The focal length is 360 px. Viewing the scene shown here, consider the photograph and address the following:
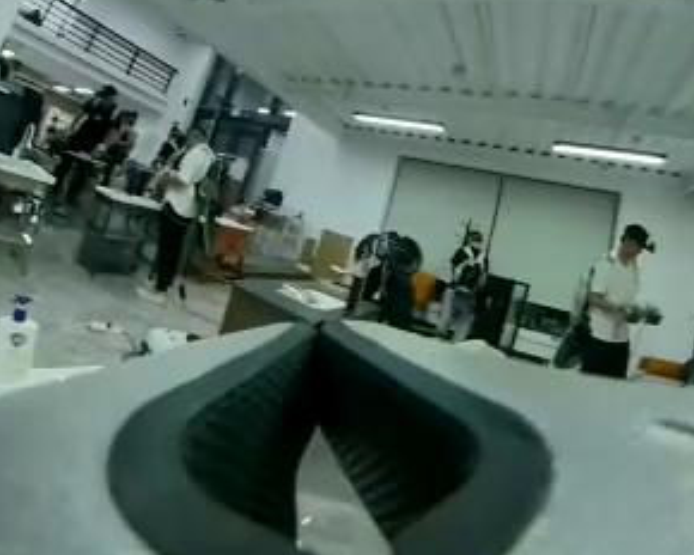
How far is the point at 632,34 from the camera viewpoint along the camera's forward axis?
5.683 feet

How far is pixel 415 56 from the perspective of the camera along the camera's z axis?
9.434 ft

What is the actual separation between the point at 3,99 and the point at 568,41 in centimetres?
445.1

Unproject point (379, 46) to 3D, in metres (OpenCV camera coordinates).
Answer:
(0.335, -2.086, 2.859)

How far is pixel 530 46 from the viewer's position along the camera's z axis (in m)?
2.25

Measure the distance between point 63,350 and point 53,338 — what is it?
0.12 metres

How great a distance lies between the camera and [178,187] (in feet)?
9.42

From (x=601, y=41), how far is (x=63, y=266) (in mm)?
4722

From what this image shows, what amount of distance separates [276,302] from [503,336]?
413.9 centimetres

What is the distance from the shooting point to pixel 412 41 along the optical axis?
2633 millimetres

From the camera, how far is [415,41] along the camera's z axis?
2.62 meters

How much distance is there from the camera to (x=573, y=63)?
2299 mm

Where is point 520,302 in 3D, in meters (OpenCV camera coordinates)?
(2.278, 0.422, 4.791)

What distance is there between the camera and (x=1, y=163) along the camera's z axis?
1850 millimetres

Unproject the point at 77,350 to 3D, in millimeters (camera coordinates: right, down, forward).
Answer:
(-1488, 514, 1853)

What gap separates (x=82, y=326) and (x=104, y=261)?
49.10 inches

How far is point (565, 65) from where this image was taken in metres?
2.36
